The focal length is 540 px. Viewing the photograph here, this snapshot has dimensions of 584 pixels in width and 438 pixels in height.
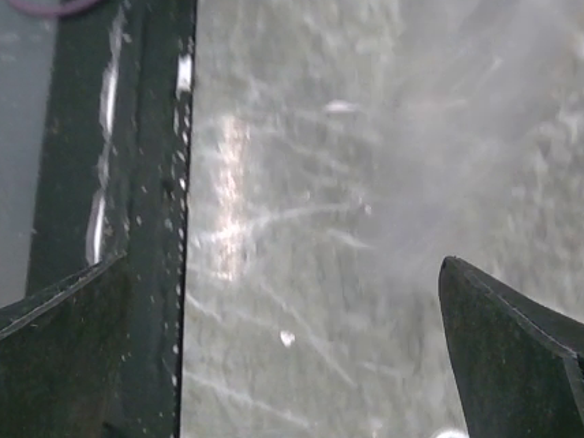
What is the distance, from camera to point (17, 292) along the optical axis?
1.294 ft

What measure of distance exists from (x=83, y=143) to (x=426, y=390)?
31.2 cm

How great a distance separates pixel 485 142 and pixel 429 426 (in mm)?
204

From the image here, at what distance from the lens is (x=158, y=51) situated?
1.442ft

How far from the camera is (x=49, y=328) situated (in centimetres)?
10.5

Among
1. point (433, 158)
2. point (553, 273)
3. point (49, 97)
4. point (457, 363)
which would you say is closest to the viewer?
point (457, 363)

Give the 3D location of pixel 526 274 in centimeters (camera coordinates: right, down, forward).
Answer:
(16.1, 3.8, 36.6)

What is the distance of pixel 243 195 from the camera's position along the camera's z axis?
40.2cm

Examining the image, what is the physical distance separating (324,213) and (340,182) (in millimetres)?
27

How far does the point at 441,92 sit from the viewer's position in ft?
1.340

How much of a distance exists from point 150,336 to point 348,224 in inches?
6.31

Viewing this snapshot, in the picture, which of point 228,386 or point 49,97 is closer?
point 228,386

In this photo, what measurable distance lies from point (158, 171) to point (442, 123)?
8.60 inches

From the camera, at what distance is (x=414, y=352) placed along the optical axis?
360 mm

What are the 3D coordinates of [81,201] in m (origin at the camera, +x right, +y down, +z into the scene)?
(-0.159, -0.014, 0.408)

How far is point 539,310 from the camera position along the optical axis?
103mm

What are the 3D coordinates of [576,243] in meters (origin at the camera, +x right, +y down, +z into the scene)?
(0.198, 0.017, 0.368)

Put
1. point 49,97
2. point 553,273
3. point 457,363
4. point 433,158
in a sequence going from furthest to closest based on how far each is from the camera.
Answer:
point 49,97 → point 433,158 → point 553,273 → point 457,363

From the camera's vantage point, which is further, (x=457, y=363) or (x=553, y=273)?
(x=553, y=273)

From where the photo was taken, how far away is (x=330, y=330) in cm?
36.9

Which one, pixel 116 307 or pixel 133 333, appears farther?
pixel 133 333

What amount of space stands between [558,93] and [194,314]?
317 mm

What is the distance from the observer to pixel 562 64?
1.330 ft
